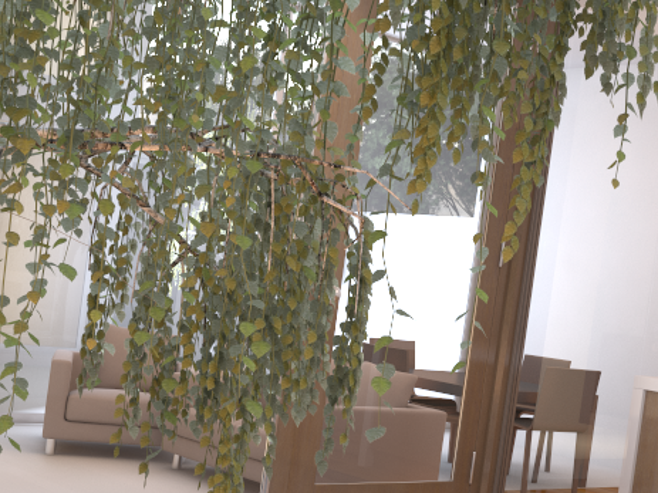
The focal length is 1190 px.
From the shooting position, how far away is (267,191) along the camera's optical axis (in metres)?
2.23

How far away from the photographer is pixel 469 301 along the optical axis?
5391 mm

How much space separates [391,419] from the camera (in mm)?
5196

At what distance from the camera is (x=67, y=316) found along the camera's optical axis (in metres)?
4.45

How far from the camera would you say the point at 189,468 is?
471cm

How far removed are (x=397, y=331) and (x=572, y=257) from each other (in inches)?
32.5

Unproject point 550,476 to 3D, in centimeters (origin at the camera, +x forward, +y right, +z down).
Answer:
(517, 95, 101)

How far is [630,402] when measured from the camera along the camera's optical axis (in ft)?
15.9

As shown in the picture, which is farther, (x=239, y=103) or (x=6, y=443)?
(x=6, y=443)

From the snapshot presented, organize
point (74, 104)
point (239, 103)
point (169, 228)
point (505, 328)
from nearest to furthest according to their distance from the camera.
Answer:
1. point (239, 103)
2. point (74, 104)
3. point (169, 228)
4. point (505, 328)

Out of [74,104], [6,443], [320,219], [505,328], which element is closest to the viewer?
[74,104]

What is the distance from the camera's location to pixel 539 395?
5.31 metres

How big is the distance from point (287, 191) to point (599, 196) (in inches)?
132

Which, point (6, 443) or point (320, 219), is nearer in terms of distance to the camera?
point (320, 219)

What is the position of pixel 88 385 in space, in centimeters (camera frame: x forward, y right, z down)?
(275, -48, 30)

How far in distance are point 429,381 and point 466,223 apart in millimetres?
711

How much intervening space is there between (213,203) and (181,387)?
13.3 inches

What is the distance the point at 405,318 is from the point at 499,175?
79 cm

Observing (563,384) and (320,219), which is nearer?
(320,219)

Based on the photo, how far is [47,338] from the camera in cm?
442

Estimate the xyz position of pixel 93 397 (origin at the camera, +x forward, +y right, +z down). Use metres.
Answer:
(4.51, -0.78, 0.53)

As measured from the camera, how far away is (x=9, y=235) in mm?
1460

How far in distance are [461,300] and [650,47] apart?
3548 mm
